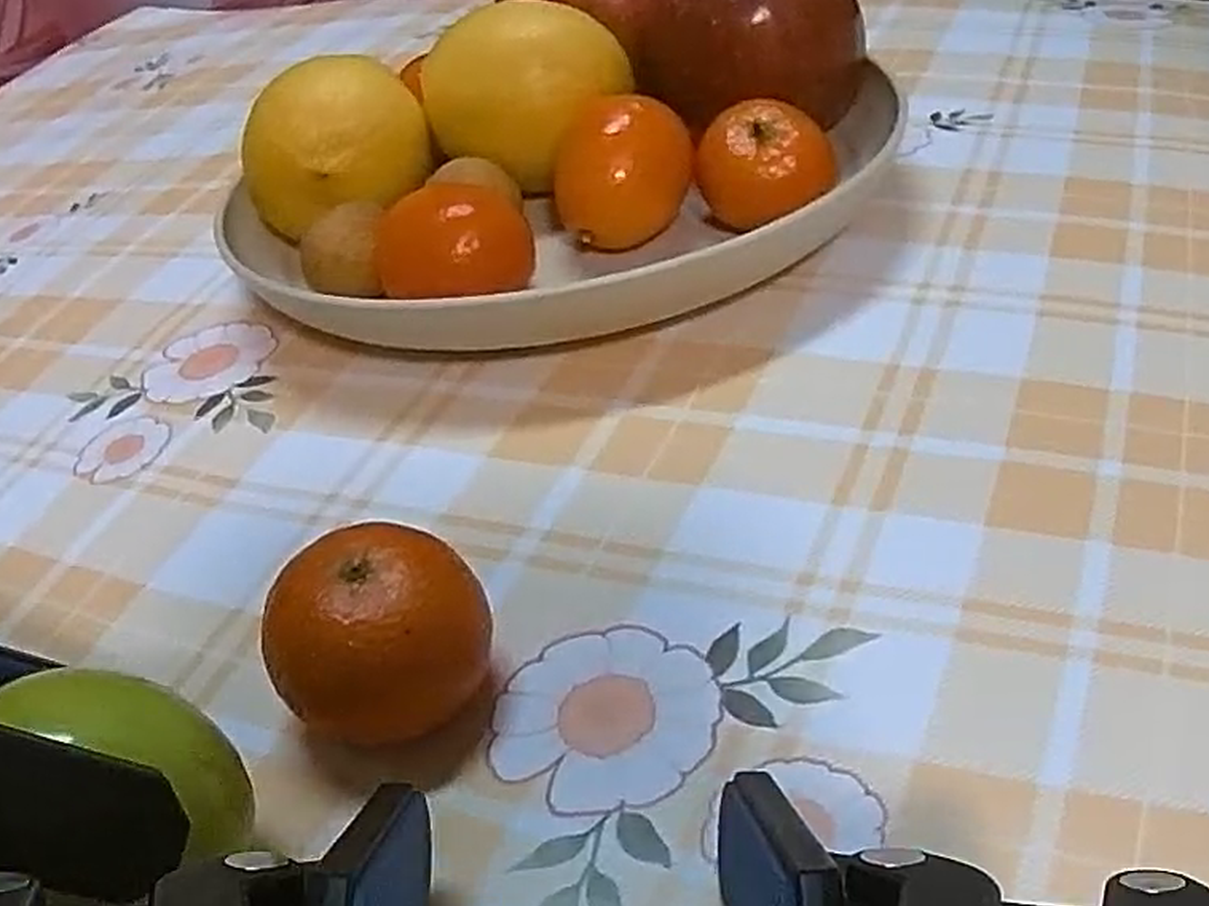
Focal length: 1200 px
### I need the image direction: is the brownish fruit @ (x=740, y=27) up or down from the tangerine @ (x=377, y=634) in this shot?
up

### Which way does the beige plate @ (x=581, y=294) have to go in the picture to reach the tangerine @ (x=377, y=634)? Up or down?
down

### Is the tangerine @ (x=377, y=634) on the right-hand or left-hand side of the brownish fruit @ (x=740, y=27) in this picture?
left

